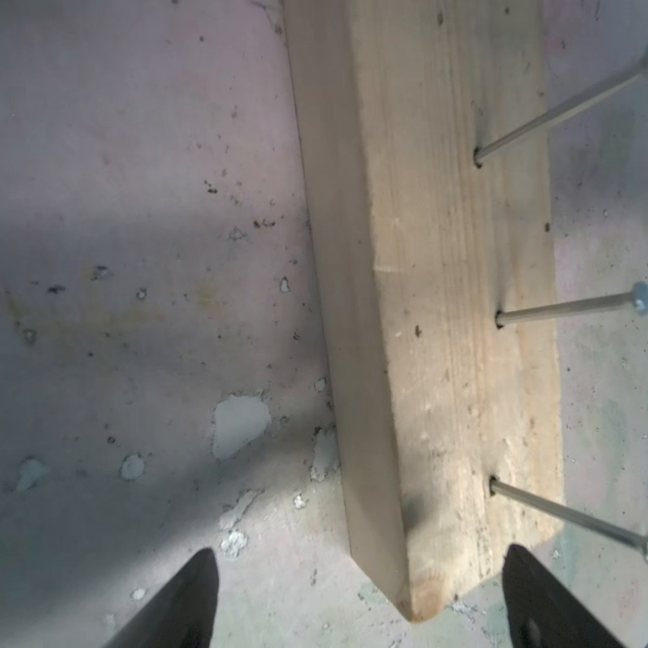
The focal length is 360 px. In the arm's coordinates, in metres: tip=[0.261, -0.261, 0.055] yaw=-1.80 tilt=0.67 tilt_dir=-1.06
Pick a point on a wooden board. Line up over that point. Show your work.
Wooden board: at (416, 79)
Spot straight below the gripper: (300, 491)
Error right in the picture ≈ 0.021 m
Error up in the picture ≈ 0.122 m
Picture right, in the arm's axes = (cos(yaw), sin(yaw)) = (cos(-1.80), sin(-1.80)) = (-0.227, -0.974)
Picture up, in the arm's axes = (-sin(yaw), cos(yaw)) = (0.974, -0.227)
Move = error right * picture right + error up * picture up = 0.021 * (-0.227, -0.974) + 0.122 * (0.974, -0.227) = (0.114, -0.048) m
Goal = tip + move = (0.261, -0.261) + (0.114, -0.048) = (0.375, -0.309) m
Length of the move = sqrt(0.114^2 + (-0.048)^2) = 0.124 m
Lined up to begin with (within 0.02 m)? 0.124 >= 0.02, so no
